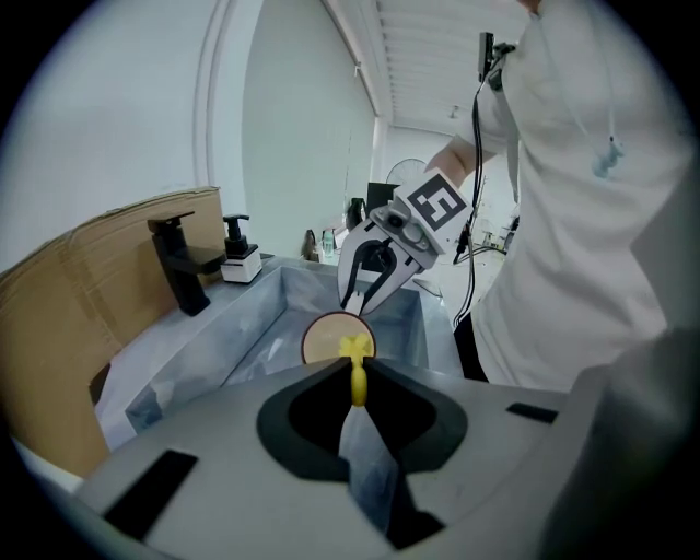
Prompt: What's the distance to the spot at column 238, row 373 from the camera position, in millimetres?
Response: 273

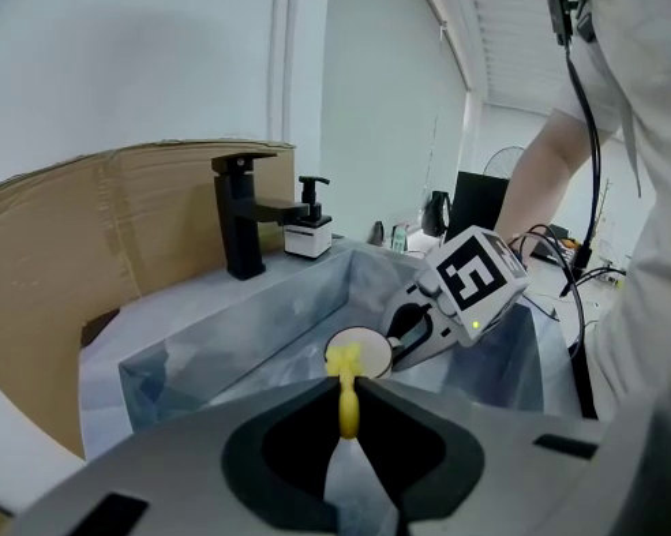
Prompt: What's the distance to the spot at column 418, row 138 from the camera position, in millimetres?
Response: 1412

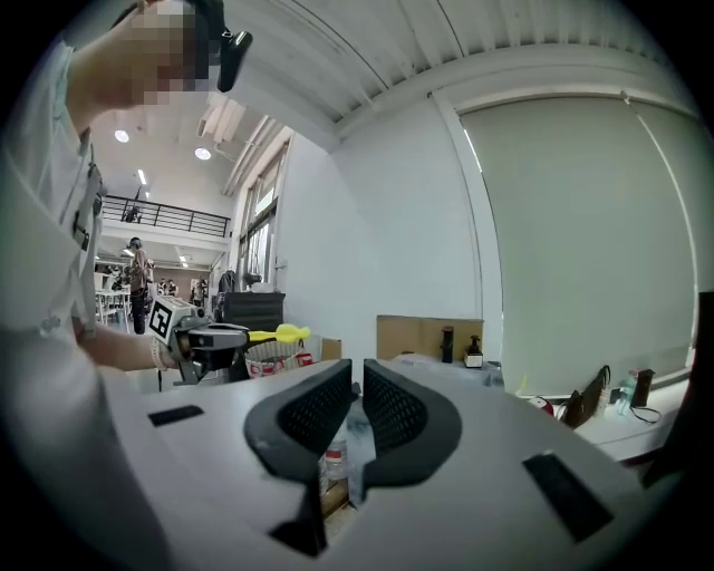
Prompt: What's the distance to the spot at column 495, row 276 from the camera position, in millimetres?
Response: 664

